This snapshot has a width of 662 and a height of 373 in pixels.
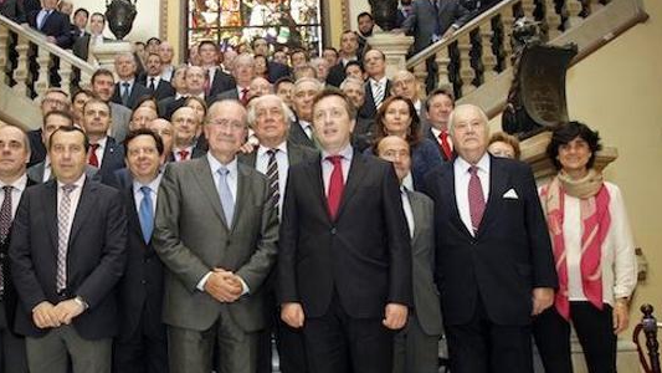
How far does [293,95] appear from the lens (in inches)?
181

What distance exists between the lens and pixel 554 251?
3036 millimetres

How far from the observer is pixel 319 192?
276 centimetres

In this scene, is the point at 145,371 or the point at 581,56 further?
the point at 581,56

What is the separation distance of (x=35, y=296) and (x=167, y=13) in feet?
25.3

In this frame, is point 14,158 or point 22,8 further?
point 22,8

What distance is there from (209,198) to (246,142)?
889mm

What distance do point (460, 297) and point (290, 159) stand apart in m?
1.04

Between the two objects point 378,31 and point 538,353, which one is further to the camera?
point 378,31

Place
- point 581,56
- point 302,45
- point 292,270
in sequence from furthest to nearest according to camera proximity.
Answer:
point 302,45
point 581,56
point 292,270

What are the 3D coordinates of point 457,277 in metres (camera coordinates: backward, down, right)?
(-2.87, 0.35, 0.49)

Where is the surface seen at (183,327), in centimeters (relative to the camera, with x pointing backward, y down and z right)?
(-273, 54, -57)

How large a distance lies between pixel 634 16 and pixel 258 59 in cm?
333

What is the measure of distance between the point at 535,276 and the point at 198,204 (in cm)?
133

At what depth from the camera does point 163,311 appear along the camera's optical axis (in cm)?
282

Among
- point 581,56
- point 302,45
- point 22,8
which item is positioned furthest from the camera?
point 302,45

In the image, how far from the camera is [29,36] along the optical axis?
6.59 metres

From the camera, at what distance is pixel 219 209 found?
9.30ft

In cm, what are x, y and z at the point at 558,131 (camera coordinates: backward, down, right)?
(-312, -23, 94)

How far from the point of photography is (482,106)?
6546 millimetres

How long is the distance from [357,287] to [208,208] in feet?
2.21

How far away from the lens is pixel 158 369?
9.48 ft

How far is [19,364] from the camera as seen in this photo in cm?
277
